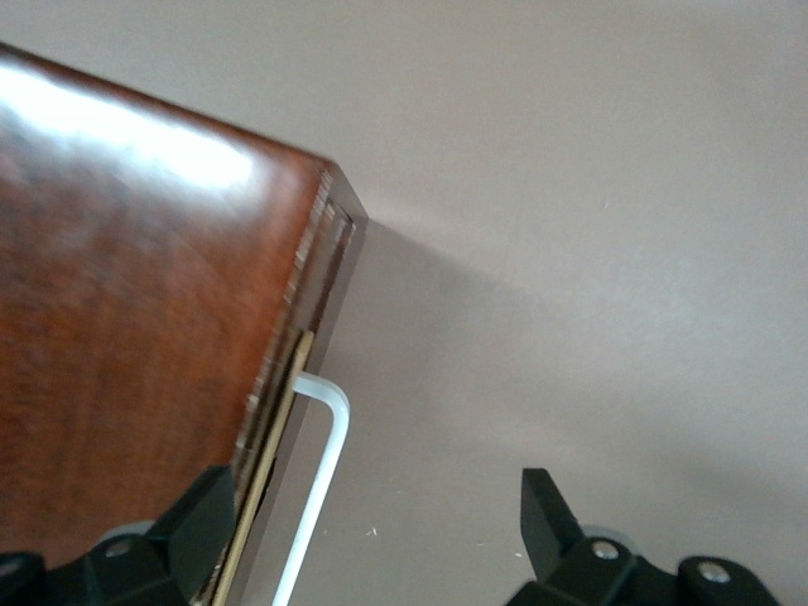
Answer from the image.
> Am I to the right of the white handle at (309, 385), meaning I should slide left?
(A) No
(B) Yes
B
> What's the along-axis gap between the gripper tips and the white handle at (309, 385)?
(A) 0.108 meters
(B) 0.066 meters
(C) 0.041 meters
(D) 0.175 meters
B
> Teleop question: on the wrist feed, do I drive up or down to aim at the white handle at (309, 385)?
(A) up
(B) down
A
